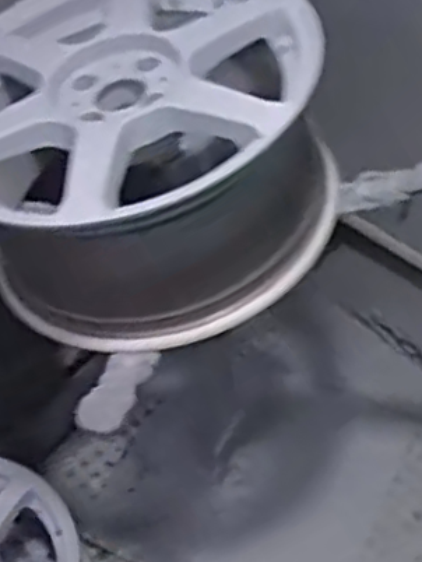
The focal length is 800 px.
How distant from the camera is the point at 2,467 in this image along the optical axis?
1429mm

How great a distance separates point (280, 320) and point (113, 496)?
1.787ft

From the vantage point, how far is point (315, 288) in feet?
5.828

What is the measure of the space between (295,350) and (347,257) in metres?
0.248

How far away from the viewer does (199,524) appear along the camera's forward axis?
62.49 inches

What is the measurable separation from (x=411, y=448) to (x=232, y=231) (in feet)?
3.221

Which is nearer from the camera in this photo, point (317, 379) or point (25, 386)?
point (25, 386)

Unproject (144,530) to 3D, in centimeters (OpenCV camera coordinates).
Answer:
(-13.4, 50.3, 158.0)

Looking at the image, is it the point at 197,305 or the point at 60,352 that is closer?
the point at 197,305

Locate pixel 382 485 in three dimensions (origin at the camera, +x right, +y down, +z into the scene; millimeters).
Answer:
(356, 426, 1623)

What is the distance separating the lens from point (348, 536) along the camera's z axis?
1538 millimetres

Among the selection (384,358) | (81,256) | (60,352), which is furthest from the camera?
(384,358)

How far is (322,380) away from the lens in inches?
71.01

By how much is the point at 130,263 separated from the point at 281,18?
0.325 m

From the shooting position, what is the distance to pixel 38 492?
1401mm

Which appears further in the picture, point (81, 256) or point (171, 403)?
point (171, 403)

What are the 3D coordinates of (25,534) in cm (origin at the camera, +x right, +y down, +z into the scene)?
(-36.9, 50.6, 156.9)

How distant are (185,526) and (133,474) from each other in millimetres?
157

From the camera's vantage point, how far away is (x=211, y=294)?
0.879 m

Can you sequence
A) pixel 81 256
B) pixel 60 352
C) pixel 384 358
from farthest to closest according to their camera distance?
pixel 384 358
pixel 60 352
pixel 81 256

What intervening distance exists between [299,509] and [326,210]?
34.69 inches

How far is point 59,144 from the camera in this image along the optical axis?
846mm

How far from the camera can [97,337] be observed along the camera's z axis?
2.953ft
